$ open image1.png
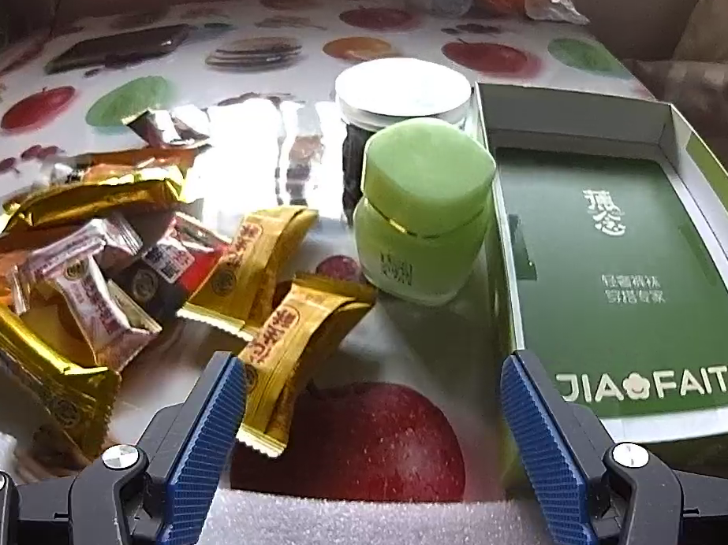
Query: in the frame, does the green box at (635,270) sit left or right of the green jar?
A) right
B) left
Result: A
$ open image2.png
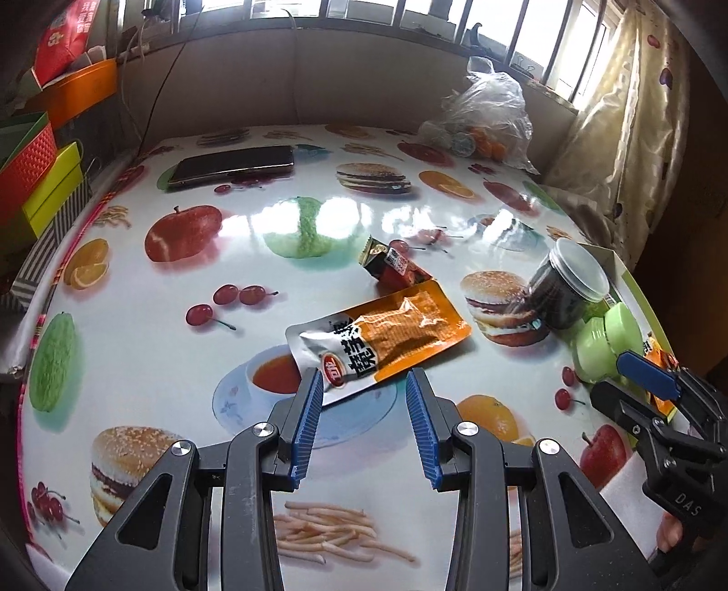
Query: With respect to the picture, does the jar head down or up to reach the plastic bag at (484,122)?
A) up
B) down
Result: A
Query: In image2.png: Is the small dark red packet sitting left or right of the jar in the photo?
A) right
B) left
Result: B
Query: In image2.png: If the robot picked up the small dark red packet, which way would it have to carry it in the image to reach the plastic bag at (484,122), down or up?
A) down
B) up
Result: B
